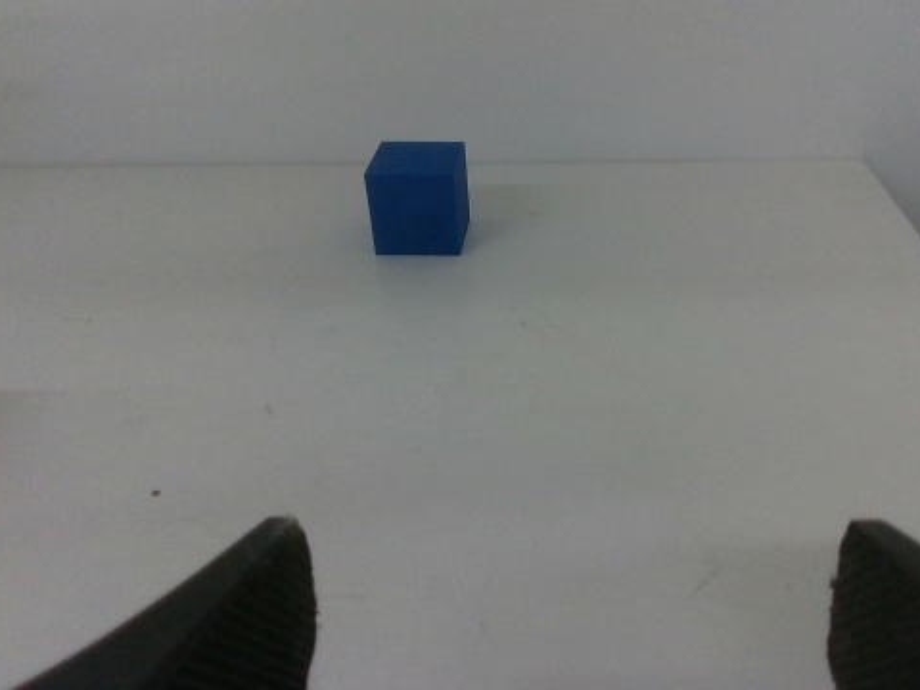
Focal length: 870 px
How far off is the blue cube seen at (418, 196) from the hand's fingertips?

I'd put it at 0.400 m.

